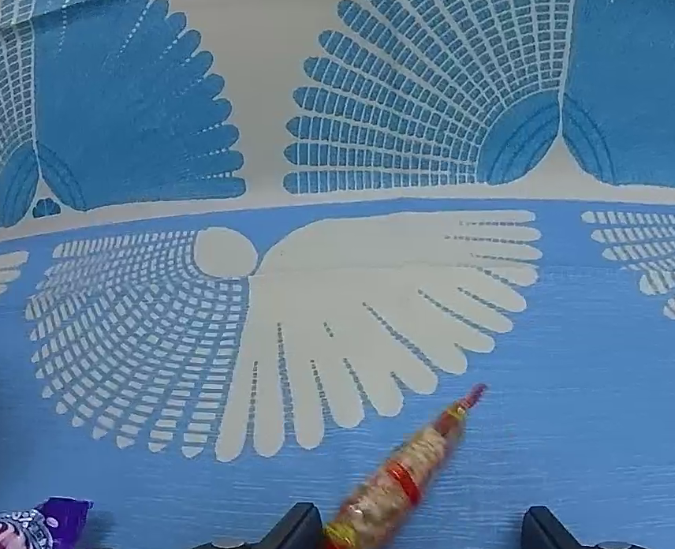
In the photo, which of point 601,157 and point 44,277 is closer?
point 601,157

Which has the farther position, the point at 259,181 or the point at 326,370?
the point at 259,181

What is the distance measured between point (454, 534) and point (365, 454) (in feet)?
0.132

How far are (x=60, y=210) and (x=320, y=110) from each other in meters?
0.172

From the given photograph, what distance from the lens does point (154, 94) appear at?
0.307 metres

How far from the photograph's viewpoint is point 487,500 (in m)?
0.157

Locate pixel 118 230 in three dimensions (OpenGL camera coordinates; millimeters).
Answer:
(-129, 29, -332)

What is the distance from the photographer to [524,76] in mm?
275

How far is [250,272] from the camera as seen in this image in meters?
0.276

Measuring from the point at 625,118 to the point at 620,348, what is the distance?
5.47 inches

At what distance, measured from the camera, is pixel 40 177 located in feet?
1.095

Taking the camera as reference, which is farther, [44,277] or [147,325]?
[44,277]

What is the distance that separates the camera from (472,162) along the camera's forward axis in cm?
29.7

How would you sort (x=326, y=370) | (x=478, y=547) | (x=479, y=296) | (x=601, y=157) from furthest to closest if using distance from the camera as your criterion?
(x=601, y=157) > (x=479, y=296) > (x=326, y=370) > (x=478, y=547)

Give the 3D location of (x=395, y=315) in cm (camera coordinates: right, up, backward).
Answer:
(2.3, -1.6, -23.4)

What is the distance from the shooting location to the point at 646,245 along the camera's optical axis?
0.825ft

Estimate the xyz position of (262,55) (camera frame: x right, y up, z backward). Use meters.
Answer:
(-0.041, 0.114, -0.292)

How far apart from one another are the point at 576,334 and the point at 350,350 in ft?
0.282

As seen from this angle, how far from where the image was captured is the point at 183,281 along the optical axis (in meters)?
0.280

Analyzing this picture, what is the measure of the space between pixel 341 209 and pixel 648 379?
176 mm

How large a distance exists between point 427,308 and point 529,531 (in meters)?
0.120

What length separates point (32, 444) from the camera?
209 millimetres

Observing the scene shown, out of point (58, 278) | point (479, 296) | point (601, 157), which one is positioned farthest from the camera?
point (58, 278)
